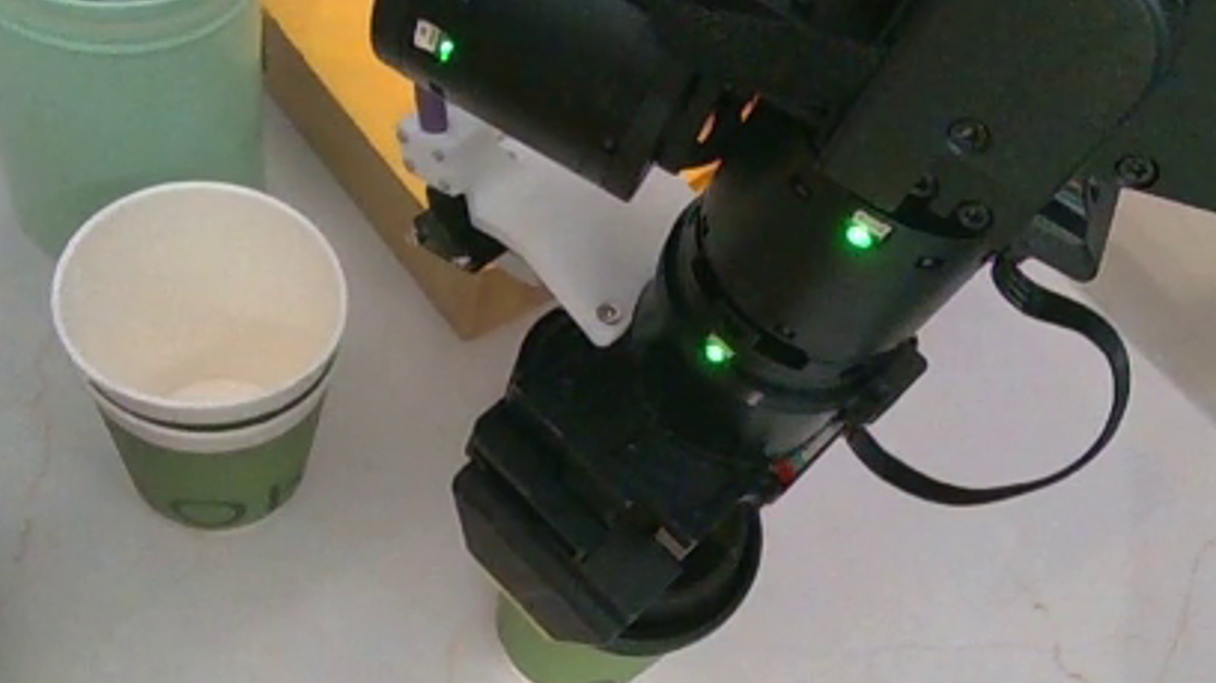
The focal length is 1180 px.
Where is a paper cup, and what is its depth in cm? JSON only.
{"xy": [201, 302], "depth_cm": 43.0}
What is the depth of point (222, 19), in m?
0.417
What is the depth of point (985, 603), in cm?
54.9
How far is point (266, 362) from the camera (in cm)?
45.4
